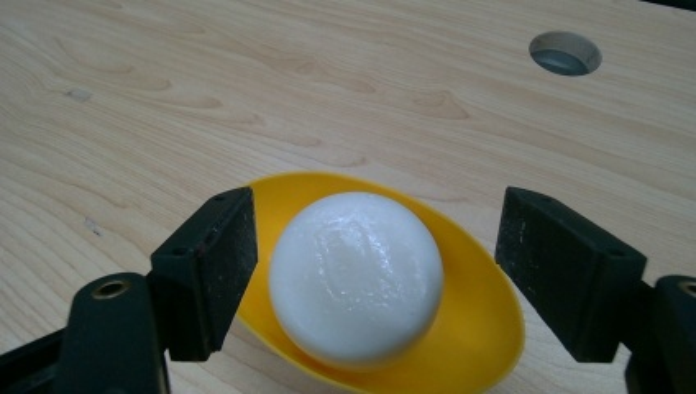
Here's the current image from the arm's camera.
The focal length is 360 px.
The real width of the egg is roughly 6.1 centimetres.
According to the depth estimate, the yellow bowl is 12.8 centimetres from the camera.
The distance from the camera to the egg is 12.6 centimetres.
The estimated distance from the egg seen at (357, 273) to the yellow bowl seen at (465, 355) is 5.0 centimetres.
